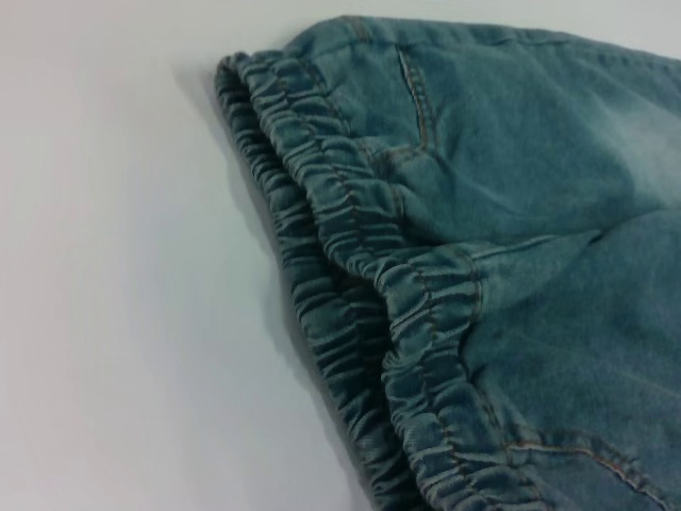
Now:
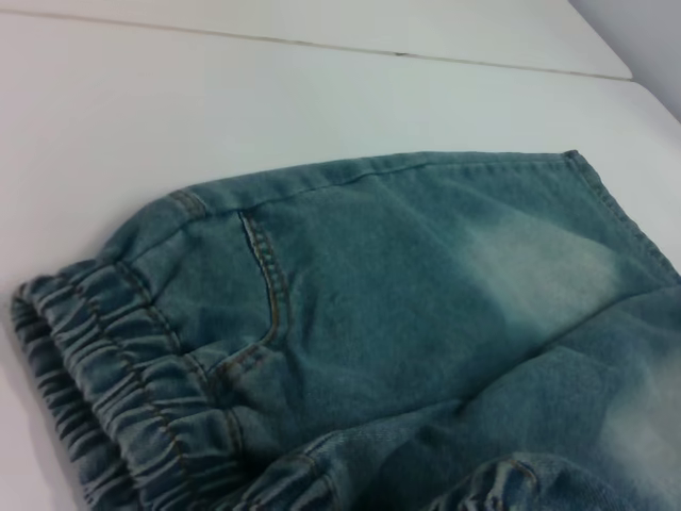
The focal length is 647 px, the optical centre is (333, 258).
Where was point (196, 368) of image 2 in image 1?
[364, 149]
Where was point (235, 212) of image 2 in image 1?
[393, 45]
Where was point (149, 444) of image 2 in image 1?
[329, 192]
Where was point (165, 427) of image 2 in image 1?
[341, 183]
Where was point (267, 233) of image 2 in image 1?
[419, 69]
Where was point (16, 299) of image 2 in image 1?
[222, 67]
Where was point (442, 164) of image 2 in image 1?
[579, 46]
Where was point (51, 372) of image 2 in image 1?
[248, 129]
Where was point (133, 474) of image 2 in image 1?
[315, 211]
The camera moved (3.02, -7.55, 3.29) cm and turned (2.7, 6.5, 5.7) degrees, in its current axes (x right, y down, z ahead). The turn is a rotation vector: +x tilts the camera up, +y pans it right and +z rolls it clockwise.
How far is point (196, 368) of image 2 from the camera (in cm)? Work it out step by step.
In image 1: (364, 149)
Lens distortion: small
Corrected for the turn = (364, 149) rotated by (-2.7, -6.5, -5.7) degrees = (281, 181)
Parallax in y = 181 − 368 = -187 px
Pixels from centre = 181 − 258 = -77 px
Depth = (focal length × move down − pixels from centre × move ahead) ÷ parallax = (647 × (-7.55) − (-77) × 3.29) ÷ (-187) = (-4884.85 − (-253.33)) ÷ (-187) = -4631.52 ÷ (-187) = 24.8 cm
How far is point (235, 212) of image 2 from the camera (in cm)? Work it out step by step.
In image 1: (393, 45)
Lens distortion: small
Corrected for the turn = (393, 45) rotated by (-2.7, -6.5, -5.7) degrees = (300, 78)
Parallax in y = 78 − 212 = -134 px
Pixels from centre = 78 − 258 = -180 px
Depth = (focal length × move down − pixels from centre × move ahead) ÷ parallax = (647 × (-7.55) − (-180) × 3.29) ÷ (-134) = (-4884.85 − (-592.2)) ÷ (-134) = -4292.65 ÷ (-134) = 32.0 cm
